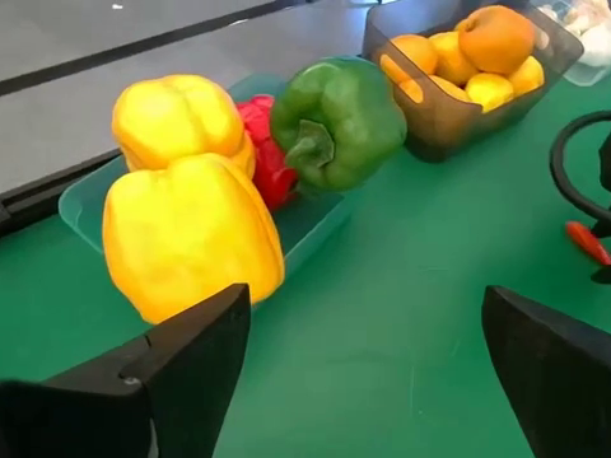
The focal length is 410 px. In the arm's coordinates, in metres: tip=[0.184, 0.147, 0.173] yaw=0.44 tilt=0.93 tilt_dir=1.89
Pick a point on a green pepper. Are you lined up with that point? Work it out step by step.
Green pepper: at (339, 121)
Spot straight below the gripper: (299, 417)
Gap right in the picture: about 0.004 m
Gap up in the picture: about 0.130 m
Picture right, in the arm's axes = (cos(yaw), sin(yaw)) = (cos(0.44), sin(0.44)) = (0.905, 0.426)
Picture up, in the arm's axes = (-sin(yaw), cos(yaw)) = (-0.426, 0.905)
Move = gap right * picture right + gap up * picture up = 0.004 * (0.905, 0.426) + 0.130 * (-0.426, 0.905) = (-0.052, 0.119) m
New position = tip + move = (0.184, 0.147) + (-0.052, 0.119) = (0.132, 0.266) m
Length of the move = sqrt((-0.052)^2 + 0.119^2) = 0.130 m
Lined up (within 0.02 m)? 0.130 >= 0.02, so no
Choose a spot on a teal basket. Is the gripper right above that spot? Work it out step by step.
Teal basket: at (91, 209)
Spot straight below the gripper: (299, 417)
Gap right in the picture: about -0.134 m
Gap up in the picture: about 0.100 m
Picture right, in the arm's axes = (cos(yaw), sin(yaw)) = (cos(0.44), sin(0.44)) = (0.905, 0.426)
Picture up, in the arm's axes = (-sin(yaw), cos(yaw)) = (-0.426, 0.905)
Move = gap right * picture right + gap up * picture up = -0.134 * (0.905, 0.426) + 0.100 * (-0.426, 0.905) = (-0.164, 0.033) m
New position = tip + move = (0.184, 0.147) + (-0.164, 0.033) = (0.020, 0.180) m
Length of the move = sqrt((-0.164)^2 + 0.033^2) = 0.167 m
Lined up (within 0.02 m)? 0.167 >= 0.02, so no
